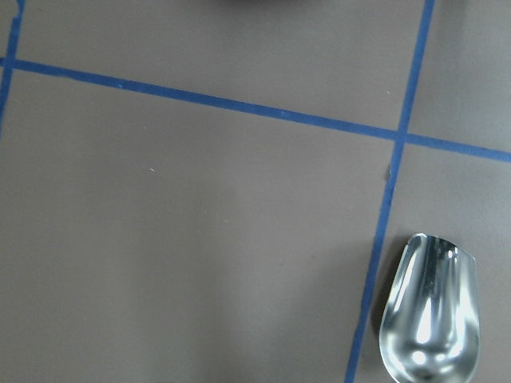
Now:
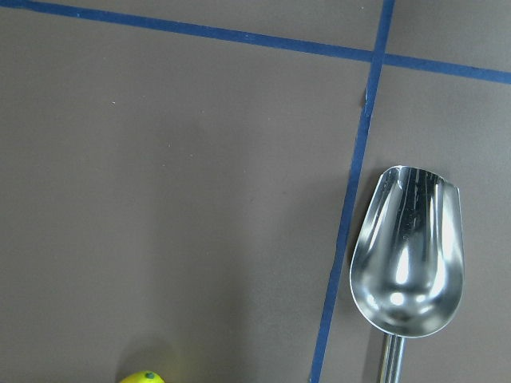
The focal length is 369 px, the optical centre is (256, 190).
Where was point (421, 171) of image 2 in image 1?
[439, 240]
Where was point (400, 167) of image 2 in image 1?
[421, 236]
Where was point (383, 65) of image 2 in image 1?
[405, 144]
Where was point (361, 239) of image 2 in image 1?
[389, 301]
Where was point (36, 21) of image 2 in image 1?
[77, 89]
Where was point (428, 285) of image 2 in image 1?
[447, 345]
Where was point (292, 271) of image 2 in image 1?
[320, 331]
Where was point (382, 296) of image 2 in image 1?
[406, 355]
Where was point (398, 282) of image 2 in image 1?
[419, 341]
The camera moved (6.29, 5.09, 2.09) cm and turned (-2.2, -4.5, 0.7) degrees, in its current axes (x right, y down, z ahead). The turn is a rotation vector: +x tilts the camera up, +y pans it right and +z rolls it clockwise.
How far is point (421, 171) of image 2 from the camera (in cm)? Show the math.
In image 1: (439, 240)
Lens distortion: small
Corrected for the turn = (439, 240) rotated by (2.2, 4.5, -0.7) degrees = (476, 225)
Parallax in x = 476 - 421 = 55 px
Pixels from centre = 476 - 256 = 220 px
Depth = (focal length * move right - pixels from centre * move ahead) / parallax = (369 * 6.29 - 220 * 2.09) / 55 = (2321.01 - 459.8) / 55 = 1861.21 / 55 = 33.8 cm
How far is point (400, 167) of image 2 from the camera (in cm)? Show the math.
In image 1: (421, 236)
Lens distortion: small
Corrected for the turn = (421, 236) rotated by (2.2, 4.5, -0.7) degrees = (457, 221)
Parallax in x = 457 - 400 = 57 px
Pixels from centre = 457 - 256 = 201 px
Depth = (focal length * move right - pixels from centre * move ahead) / parallax = (369 * 6.29 - 201 * 2.09) / 57 = (2321.01 - 420.09) / 57 = 1900.92 / 57 = 33.3 cm
